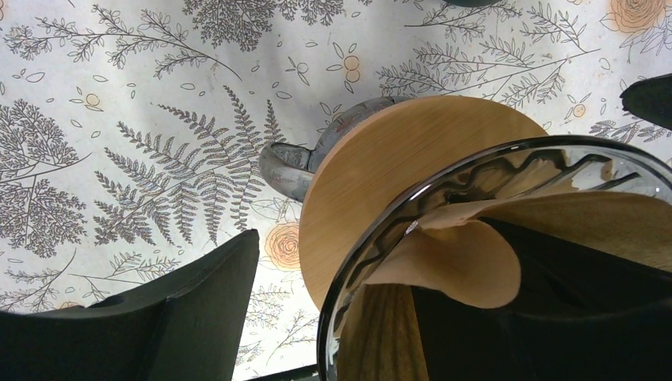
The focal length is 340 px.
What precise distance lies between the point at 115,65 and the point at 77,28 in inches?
1.04

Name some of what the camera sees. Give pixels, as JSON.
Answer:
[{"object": "glass cone", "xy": [372, 230]}, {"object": "brown paper coffee filter", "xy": [467, 262]}]

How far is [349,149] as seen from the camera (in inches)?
4.98

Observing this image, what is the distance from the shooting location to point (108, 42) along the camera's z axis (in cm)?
20.0

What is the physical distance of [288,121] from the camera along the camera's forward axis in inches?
8.86

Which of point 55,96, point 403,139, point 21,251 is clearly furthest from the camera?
point 21,251

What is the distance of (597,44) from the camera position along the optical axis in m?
0.230

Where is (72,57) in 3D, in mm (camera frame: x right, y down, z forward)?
(-158, -81, 200)

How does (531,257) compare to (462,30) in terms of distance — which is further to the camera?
(462,30)

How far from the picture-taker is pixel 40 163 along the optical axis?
0.217 metres

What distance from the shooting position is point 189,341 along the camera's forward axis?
0.081m

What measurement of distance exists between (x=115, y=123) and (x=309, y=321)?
7.83 inches

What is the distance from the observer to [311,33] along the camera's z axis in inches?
8.27

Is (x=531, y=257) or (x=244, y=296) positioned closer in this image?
(x=531, y=257)

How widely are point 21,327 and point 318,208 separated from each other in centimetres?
9.7

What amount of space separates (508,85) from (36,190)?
32.5 cm

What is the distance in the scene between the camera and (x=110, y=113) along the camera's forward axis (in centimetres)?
21.2

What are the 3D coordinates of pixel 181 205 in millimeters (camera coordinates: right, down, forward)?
(-108, 8, 235)
